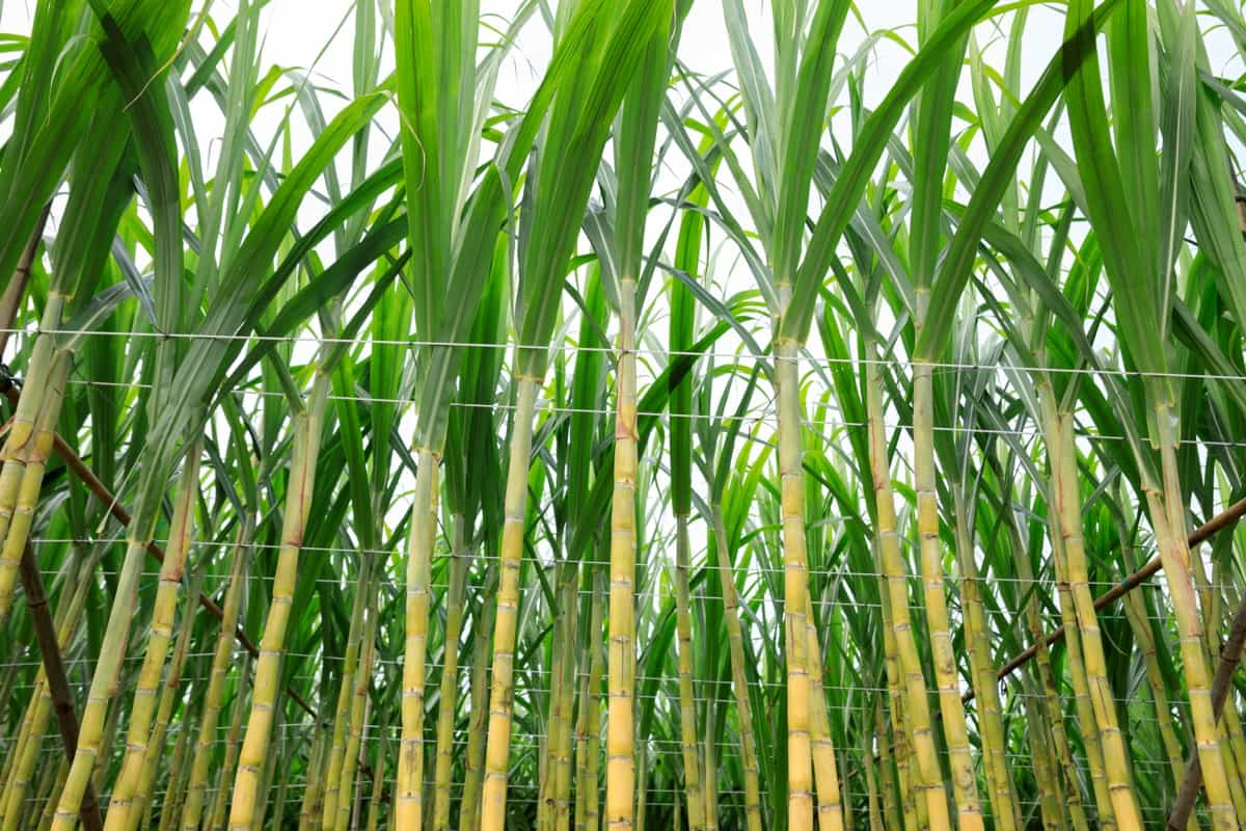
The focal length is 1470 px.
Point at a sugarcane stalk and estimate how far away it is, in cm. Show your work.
Location: (1157, 685)
Edges: (1132, 594), (1179, 786)
Apparent size = √((1179 − 1132)² + (786 − 594)²) = 198 px
Actual size ≈ 45.0 cm
Distance from the camera = focal length × actual size / apparent size = 1470 × 45.0 / 198 = 334.1 cm
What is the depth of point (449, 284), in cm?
274.7
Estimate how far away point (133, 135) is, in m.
2.762
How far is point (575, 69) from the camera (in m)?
2.625
